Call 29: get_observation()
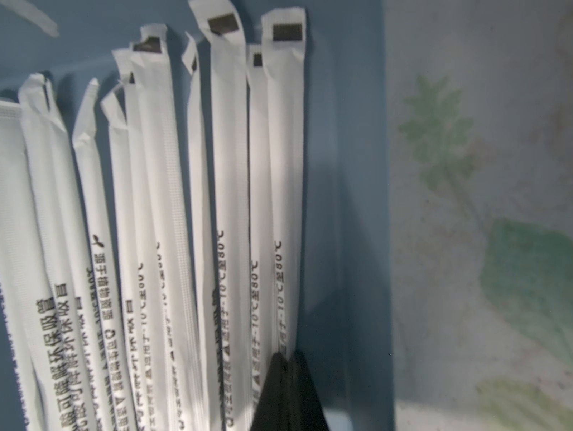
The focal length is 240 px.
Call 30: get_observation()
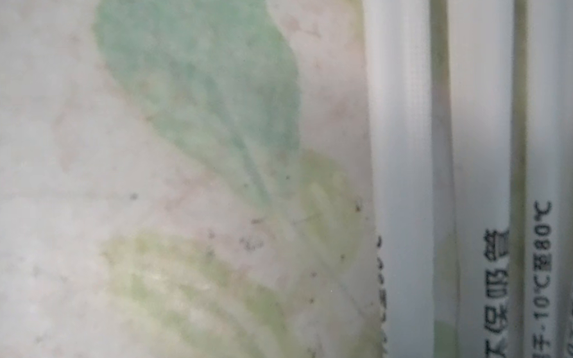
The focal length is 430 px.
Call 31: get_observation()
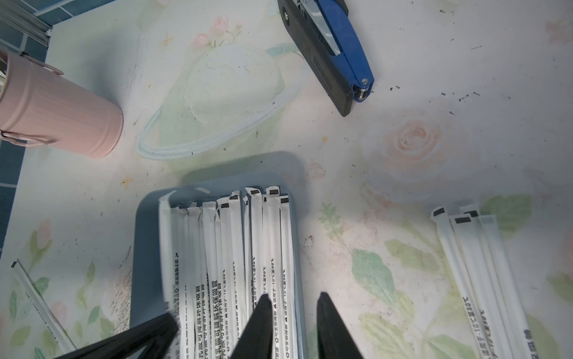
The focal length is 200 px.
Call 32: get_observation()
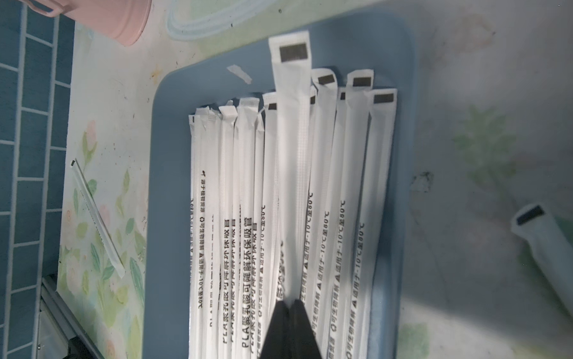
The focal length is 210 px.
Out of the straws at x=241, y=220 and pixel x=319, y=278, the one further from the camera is the straws at x=241, y=220.
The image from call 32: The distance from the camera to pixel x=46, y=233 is 45 centimetres.
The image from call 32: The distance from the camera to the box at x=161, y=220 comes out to 18 centimetres.
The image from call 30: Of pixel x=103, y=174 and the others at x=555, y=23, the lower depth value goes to the others at x=555, y=23.
